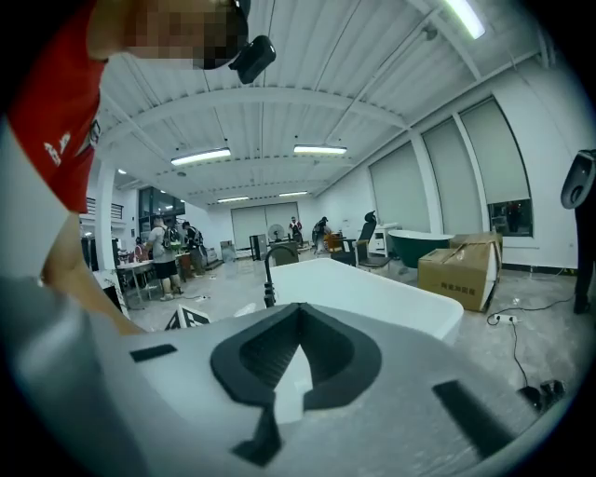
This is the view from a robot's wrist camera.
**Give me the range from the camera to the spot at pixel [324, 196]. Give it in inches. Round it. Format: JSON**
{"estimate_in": 231}

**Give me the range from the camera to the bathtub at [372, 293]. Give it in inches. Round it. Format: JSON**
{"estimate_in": 25}

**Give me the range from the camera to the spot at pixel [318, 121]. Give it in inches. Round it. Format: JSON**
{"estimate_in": 86}

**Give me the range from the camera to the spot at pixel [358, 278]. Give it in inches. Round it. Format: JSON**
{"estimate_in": 35}

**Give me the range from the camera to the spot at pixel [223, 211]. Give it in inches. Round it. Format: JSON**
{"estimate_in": 213}

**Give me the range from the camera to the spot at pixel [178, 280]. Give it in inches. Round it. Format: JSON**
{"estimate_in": 102}

